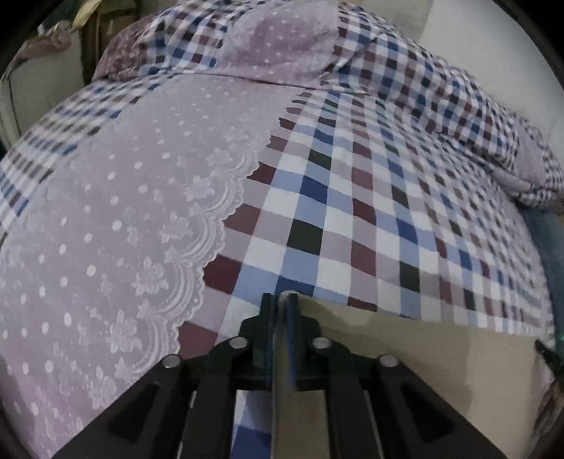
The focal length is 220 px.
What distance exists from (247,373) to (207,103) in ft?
1.033

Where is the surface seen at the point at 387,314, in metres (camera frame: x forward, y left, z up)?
(0.139, -0.080, -0.051)

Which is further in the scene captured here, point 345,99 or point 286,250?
point 345,99

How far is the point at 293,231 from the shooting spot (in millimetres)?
161

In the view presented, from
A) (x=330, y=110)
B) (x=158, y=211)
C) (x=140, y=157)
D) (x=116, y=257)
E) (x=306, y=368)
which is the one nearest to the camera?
(x=306, y=368)

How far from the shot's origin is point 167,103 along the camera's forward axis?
23.6 centimetres

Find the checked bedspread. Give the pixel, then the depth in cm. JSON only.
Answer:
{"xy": [345, 212], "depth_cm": 18.0}

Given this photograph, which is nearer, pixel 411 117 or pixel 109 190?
pixel 109 190

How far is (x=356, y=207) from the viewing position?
18.6 centimetres

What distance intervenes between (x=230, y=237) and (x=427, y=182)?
0.906 ft

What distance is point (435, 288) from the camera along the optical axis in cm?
15.8

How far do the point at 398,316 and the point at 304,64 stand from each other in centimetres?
46.2

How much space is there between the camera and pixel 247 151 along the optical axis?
19.9 centimetres

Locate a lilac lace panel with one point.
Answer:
[116,226]

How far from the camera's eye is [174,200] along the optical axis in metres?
0.156

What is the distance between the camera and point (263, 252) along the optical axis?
0.147 m

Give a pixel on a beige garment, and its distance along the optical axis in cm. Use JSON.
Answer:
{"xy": [416, 350], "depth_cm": 12.4}

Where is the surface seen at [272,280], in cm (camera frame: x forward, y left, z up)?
(13.8, 0.4, -2.3)

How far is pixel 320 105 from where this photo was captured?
0.295 meters

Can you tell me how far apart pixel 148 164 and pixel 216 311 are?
0.154m
